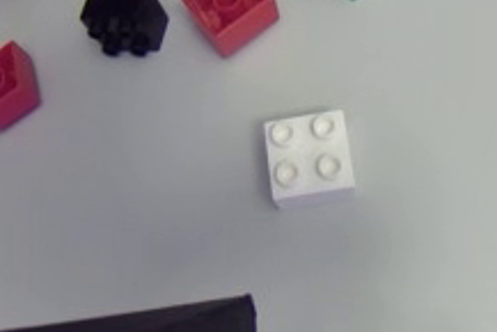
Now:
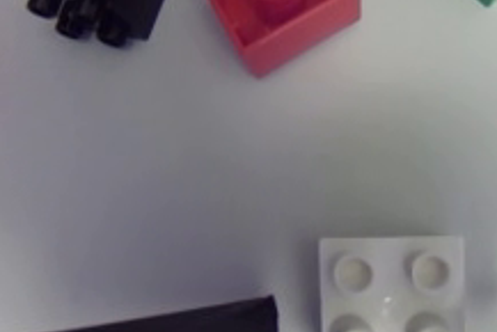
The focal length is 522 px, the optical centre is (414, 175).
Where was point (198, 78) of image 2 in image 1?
[191, 66]
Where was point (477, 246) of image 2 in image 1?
[363, 130]
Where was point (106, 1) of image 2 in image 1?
[136, 24]
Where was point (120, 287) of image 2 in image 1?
[151, 191]
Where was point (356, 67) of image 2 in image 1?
[281, 45]
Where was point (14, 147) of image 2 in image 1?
[76, 125]
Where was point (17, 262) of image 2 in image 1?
[80, 193]
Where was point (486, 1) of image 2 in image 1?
out of view
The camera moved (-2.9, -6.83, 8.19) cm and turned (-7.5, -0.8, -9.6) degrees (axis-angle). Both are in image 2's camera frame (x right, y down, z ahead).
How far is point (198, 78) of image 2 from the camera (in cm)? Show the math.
Same point in image 1: (191, 66)
Lens distortion: too large to triangulate
Estimated depth ≈ 13.0 cm
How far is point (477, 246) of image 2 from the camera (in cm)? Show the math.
Same point in image 1: (363, 130)
Lens distortion: small
With the camera's turn undone = (363, 130) rotated by (7.5, 0.8, 9.6) degrees = (383, 53)
Parallax in y = 53 − 246 = -193 px
Pixels from centre = 53 − 175 = -122 px
Depth = (focal length × move down − pixels from centre × move ahead) / parallax = (522 × (-6.83) − (-122) × 8.19) / (-193) = (-3565.26 − (-999.18)) / (-193) = -2566.08 / (-193) = 13.3 cm
